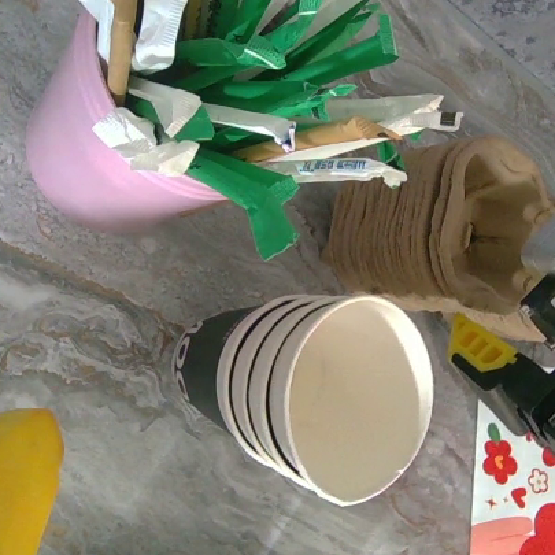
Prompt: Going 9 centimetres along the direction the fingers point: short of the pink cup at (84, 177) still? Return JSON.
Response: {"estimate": true}

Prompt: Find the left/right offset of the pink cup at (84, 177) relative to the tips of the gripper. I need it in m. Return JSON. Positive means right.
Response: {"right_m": -0.114}

